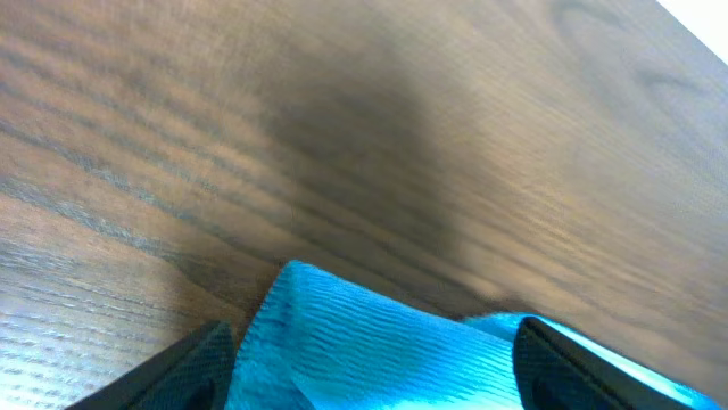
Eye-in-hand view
[request] to point at the blue cloth @ x=345, y=351 how must the gripper move in left right and up down
Give it in centimetres. Roughly is fine.
[reply] 1 centimetre to the left / 3 centimetres down.
